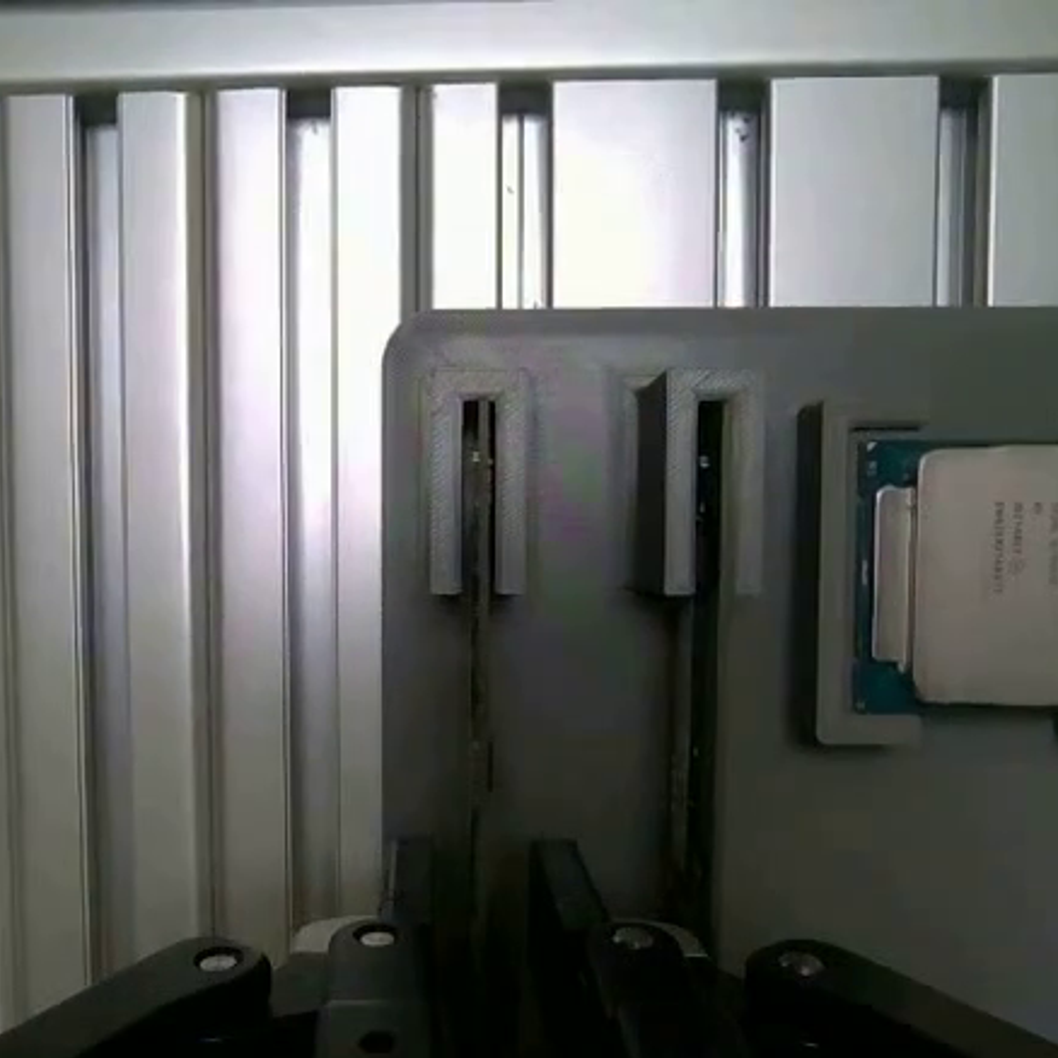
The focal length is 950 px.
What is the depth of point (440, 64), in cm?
17.5
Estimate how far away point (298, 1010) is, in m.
0.099
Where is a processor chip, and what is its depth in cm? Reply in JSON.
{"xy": [1032, 532], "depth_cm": 15.2}
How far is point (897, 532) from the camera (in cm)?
15.4
